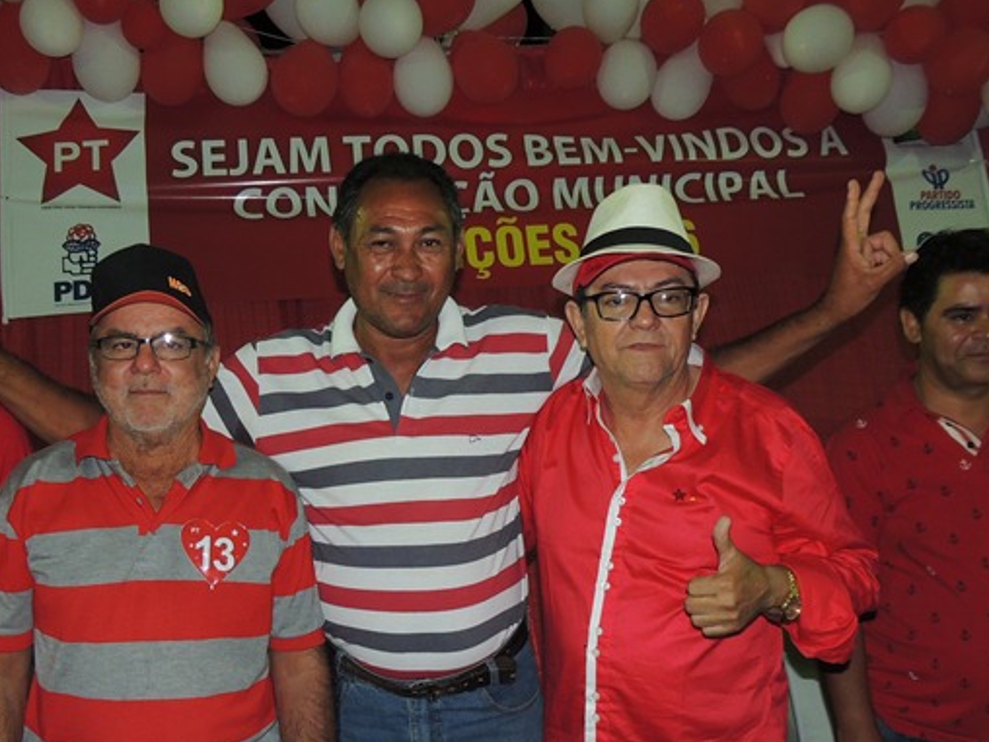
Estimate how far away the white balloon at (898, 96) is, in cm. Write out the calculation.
Edge pixels: (920, 65), (880, 137)
Real size: about 20.0 cm
Apparent size = sqrt((920 - 880)^2 + (137 - 65)^2) = 82 px
Focal length: about 1080 px
Depth = focal length * real size / apparent size = 1080 * 20.0 / 82 = 263.4 cm
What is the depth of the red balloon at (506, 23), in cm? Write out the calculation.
Edge pixels: (484, 31), (525, 4)
Real size: about 12.2 cm
Apparent size = sqrt((525 - 484)^2 + (31 - 4)^2) = 49 px
Depth = focal length * real size / apparent size = 1080 * 12.2 / 49 = 268.9 cm
